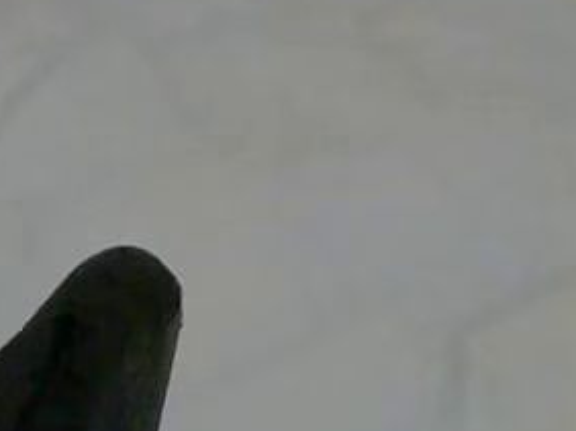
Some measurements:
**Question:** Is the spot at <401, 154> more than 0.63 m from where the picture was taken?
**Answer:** No.

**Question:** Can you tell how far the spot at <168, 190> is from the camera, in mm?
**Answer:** Roughly 341 mm.

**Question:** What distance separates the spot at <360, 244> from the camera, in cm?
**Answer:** Estimated at 31.4 cm.

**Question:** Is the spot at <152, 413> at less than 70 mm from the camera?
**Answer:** No.

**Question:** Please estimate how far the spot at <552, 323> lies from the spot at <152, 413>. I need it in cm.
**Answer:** Straight line: 21.5 cm.

